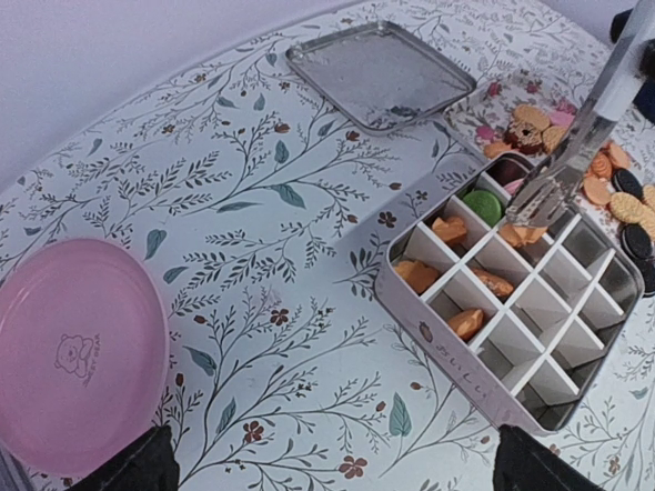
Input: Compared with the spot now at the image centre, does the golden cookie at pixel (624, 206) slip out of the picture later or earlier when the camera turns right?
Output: Later
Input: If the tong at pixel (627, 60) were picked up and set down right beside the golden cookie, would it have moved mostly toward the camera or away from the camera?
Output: Away from the camera
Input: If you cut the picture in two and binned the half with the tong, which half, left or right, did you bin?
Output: Right
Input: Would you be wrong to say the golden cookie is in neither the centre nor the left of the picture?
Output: No
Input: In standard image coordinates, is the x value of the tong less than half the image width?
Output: No
